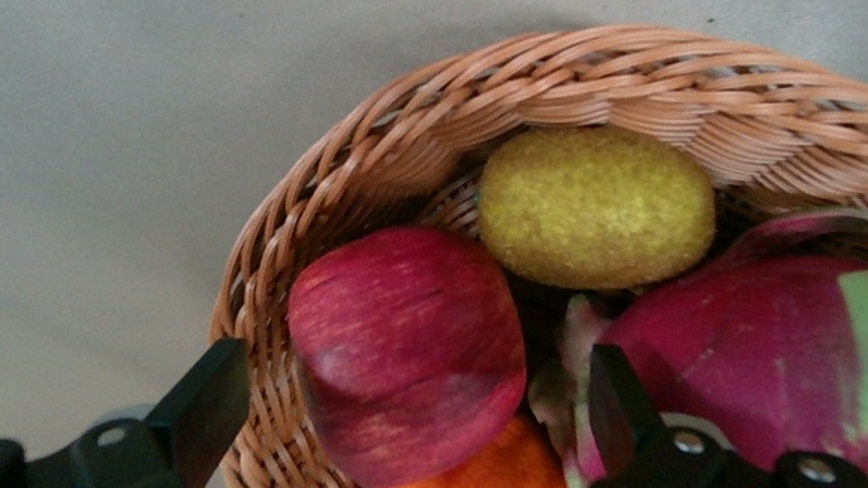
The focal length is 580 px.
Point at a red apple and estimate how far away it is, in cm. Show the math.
Location: (409, 354)
Endpoints: (376, 232), (442, 471)
Size in the image = sqrt((442 - 376)^2 + (471 - 232)^2) = 248 px
Real size: about 6.7 cm
Distance = focal length * real size / size in the image = 580 * 6.7 / 248 = 15.7 cm
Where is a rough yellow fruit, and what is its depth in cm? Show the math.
Location: (597, 207)
Endpoints: (478, 208), (714, 208)
Size in the image = 714 - 478 = 236 px
Real size: about 6.3 cm
Distance = focal length * real size / size in the image = 580 * 6.3 / 236 = 15.5 cm
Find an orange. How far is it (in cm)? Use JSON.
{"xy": [460, 485], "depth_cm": 17.3}
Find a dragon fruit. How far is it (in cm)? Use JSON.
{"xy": [752, 361], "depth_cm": 12.6}
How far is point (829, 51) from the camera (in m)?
0.194
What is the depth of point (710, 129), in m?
0.160
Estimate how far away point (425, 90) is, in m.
0.152
